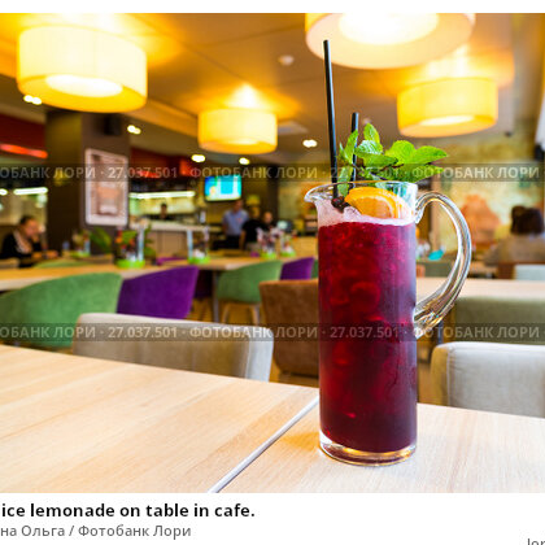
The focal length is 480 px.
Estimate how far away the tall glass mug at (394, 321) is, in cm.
50.6
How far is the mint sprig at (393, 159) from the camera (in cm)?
51.1
